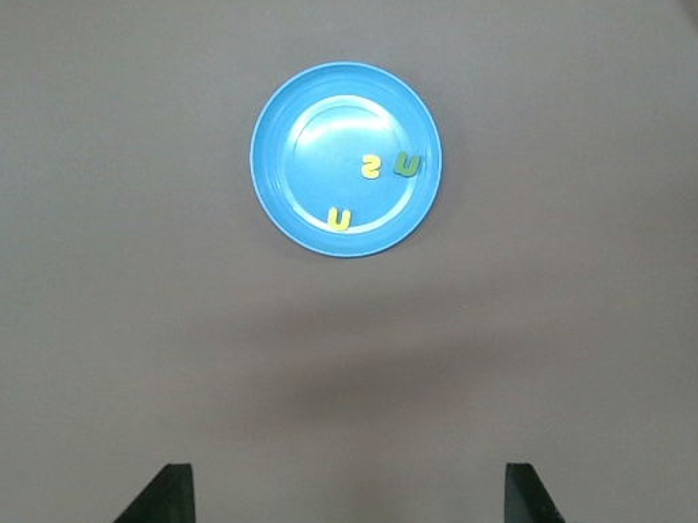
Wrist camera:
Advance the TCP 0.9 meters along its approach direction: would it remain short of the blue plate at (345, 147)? No
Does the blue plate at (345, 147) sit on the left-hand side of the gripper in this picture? Yes
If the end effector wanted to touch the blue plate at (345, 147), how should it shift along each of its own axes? 0.032 meters to the left, then 0.162 meters up, then 0.411 meters forward
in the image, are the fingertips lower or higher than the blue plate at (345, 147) Lower
